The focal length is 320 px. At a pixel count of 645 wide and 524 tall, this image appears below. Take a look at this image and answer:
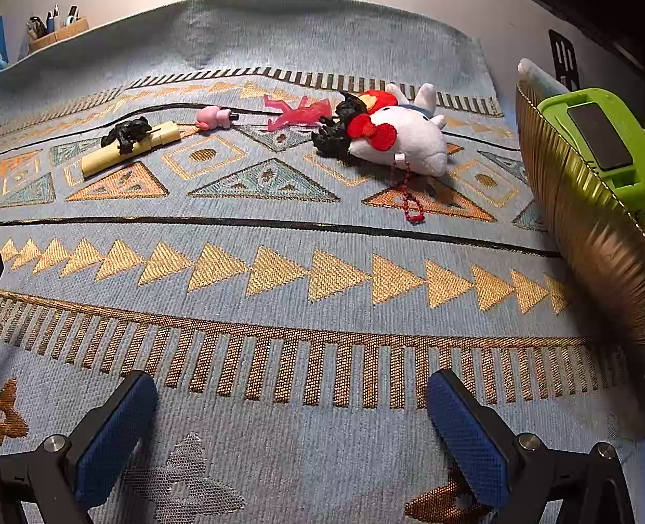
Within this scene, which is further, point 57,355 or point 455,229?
point 455,229

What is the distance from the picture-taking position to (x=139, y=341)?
0.371 feet

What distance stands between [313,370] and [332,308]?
0.028 metres

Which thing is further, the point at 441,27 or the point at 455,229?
the point at 441,27

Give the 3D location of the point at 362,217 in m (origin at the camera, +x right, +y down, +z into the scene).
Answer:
(0.021, -0.023, 0.168)

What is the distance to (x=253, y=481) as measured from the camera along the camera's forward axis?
0.282 ft

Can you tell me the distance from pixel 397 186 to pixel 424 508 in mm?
167

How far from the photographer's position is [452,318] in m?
0.133

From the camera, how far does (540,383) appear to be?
11.3 centimetres

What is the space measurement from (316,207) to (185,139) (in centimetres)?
12.5

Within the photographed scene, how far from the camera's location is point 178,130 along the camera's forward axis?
20.6 centimetres

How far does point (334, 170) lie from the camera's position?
194mm

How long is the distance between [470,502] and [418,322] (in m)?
0.078

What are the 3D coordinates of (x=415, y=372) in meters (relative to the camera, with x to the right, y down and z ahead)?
(0.037, 0.042, 0.116)

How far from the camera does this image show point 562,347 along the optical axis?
0.410 feet

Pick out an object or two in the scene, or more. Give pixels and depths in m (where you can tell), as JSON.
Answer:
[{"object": "small pink pig toy", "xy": [214, 117], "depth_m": 0.213}, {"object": "red bow", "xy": [383, 138], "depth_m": 0.169}, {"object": "red bead chain", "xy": [411, 205]}, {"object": "yellow cylinder", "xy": [101, 161], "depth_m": 0.182}, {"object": "blue patterned cloth", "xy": [286, 340], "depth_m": 0.121}, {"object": "wooden pen holder", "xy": [58, 31]}]

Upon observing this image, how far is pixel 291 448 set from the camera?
95mm
